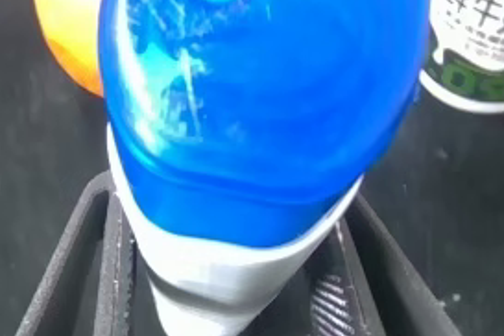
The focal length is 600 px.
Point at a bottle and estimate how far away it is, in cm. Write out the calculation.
Position in the image: (264, 6)
Edge pixels: (109, 112), (403, 112)
Size in the image = 403 - 109 = 294 px
Physical size ≈ 2.9 cm
Distance from the camera = focal length · physical size / size in the image = 600 · 2.9 / 294 = 5.9 cm
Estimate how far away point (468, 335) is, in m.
0.205
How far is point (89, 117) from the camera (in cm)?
26.7
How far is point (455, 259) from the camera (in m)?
0.214
